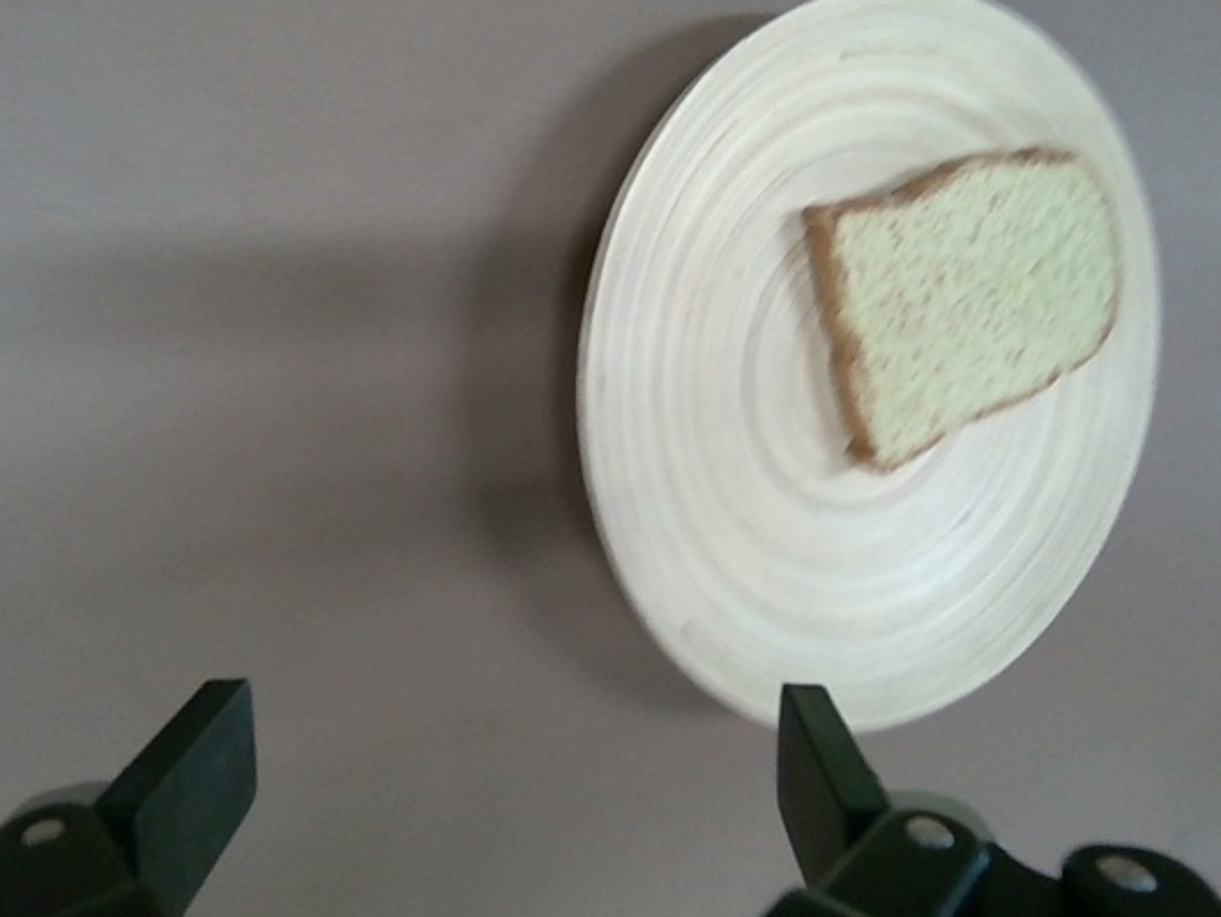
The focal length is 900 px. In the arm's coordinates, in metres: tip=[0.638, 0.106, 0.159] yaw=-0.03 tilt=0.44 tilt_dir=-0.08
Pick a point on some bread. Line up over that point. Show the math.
Bread: at (966, 284)
Going straight down, the gripper lands at: (338, 530)
Error right in the image ~ 0.265 m
Error up in the image ~ 0.084 m
Image right, in the arm's axes = (cos(yaw), sin(yaw)) = (cos(-0.03), sin(-0.03)) = (1.000, -0.030)
Image up, in the arm's axes = (-sin(yaw), cos(yaw)) = (0.030, 1.000)
Move = error right * image right + error up * image up = 0.265 * (1.000, -0.030) + 0.084 * (0.030, 1.000) = (0.268, 0.076) m
New position = tip + move = (0.638, 0.106) + (0.268, 0.076) = (0.906, 0.182) m
Length of the move = sqrt(0.268**2 + 0.076**2) = 0.279 m
Lined up already (within 0.02 m)? 0.279 >= 0.02, so no
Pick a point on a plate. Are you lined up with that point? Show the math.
Plate: at (777, 563)
Going straight down, the gripper lands at: (338, 530)
Error right in the image ~ 0.179 m
Error up in the image ~ -0.033 m
Image right, in the arm's axes = (cos(yaw), sin(yaw)) = (cos(-0.03), sin(-0.03)) = (1.000, -0.030)
Image up, in the arm's axes = (-sin(yaw), cos(yaw)) = (0.030, 1.000)
Move = error right * image right + error up * image up = 0.179 * (1.000, -0.030) + (-0.033) * (0.030, 1.000) = (0.178, -0.038) m
New position = tip + move = (0.638, 0.106) + (0.178, -0.038) = (0.816, 0.068) m
Length of the move = sqrt(0.178**2 + (-0.038)**2) = 0.182 m
Lined up (within 0.02 m)? 0.182 >= 0.02, so no
